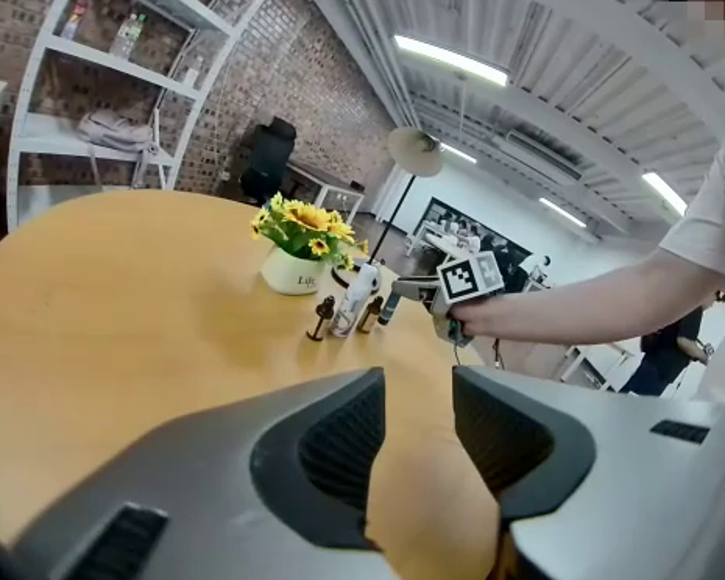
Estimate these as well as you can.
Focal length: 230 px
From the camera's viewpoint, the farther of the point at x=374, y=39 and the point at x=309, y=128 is the point at x=309, y=128.
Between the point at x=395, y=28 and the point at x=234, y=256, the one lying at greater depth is the point at x=395, y=28.
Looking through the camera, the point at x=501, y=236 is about 4.35 metres away.
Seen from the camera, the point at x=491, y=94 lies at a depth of 1.89 metres.
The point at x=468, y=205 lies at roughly 4.52 metres from the camera.
